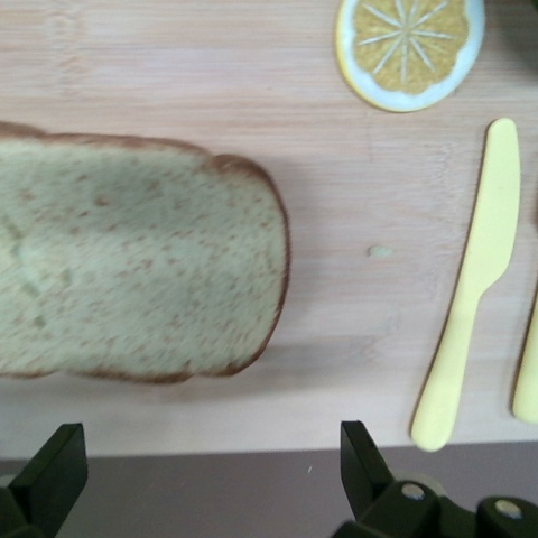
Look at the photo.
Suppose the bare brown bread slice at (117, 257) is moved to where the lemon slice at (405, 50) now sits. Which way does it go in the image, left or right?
right
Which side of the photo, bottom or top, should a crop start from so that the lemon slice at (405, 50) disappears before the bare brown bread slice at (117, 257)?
top
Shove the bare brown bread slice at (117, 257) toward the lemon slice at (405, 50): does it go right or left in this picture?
right
